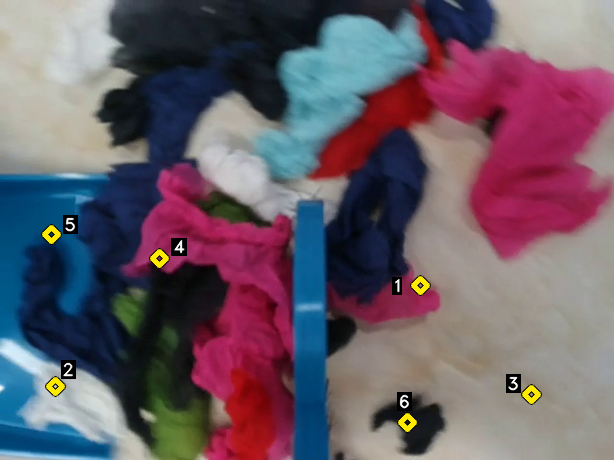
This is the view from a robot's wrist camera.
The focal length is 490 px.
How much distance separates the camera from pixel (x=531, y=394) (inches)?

8 inches.

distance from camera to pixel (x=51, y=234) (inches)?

8 inches.

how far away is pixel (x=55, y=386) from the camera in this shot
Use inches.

8 inches.

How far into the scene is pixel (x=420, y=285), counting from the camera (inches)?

8 inches.

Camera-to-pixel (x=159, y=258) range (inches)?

7 inches.

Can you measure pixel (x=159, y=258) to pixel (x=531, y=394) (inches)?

7 inches.

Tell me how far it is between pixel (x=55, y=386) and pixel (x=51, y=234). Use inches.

3 inches.

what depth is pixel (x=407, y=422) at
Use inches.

8 inches.

